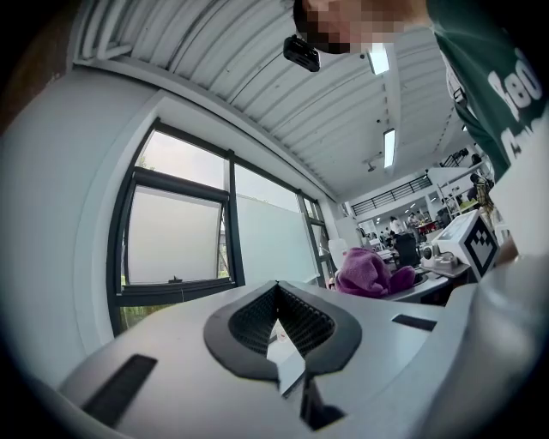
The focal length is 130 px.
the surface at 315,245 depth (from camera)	2.42 metres
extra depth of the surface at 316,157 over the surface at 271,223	0.51 metres
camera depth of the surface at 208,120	1.06 metres
